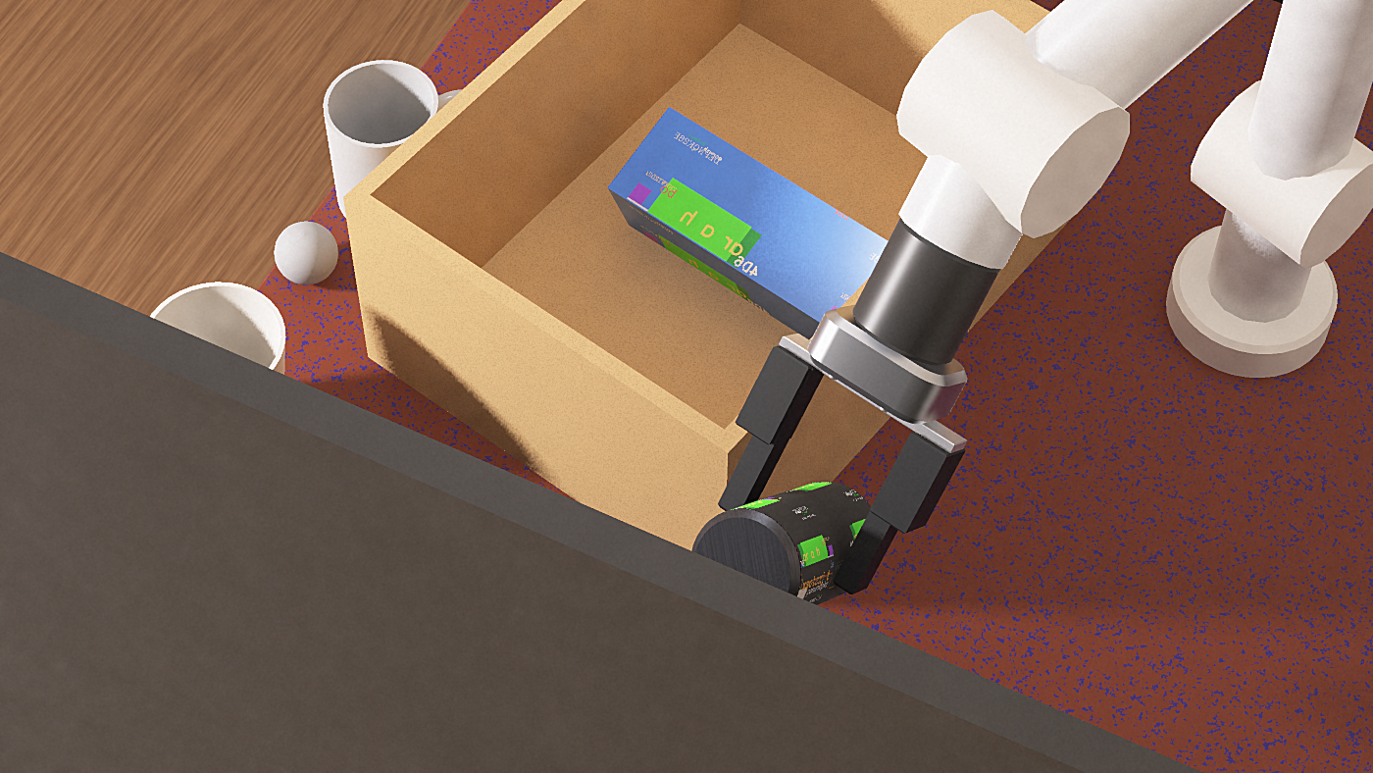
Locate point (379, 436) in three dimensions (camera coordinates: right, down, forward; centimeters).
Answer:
(-12.5, 2.0, 109.4)

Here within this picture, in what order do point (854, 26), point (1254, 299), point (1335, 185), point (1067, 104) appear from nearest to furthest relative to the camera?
point (1067, 104) < point (1335, 185) < point (1254, 299) < point (854, 26)

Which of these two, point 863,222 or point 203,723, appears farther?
point 863,222

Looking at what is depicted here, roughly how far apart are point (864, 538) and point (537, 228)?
0.470m

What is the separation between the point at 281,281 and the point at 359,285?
12.2 cm

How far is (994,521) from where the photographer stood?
5.660 feet

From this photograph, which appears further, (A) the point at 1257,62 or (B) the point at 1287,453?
(A) the point at 1257,62

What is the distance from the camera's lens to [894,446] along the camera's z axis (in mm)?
1757

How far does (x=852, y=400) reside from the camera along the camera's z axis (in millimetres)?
1687

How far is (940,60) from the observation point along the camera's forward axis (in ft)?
4.598

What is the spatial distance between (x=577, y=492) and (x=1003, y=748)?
0.726m

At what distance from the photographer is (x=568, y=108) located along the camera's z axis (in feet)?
5.946

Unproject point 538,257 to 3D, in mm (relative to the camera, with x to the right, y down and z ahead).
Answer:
(-101, -88, 1840)

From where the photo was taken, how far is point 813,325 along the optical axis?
1754 millimetres

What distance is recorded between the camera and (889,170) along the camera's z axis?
1885 mm

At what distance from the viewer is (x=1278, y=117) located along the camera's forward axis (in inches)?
63.74

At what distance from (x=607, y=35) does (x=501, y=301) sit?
0.271 metres
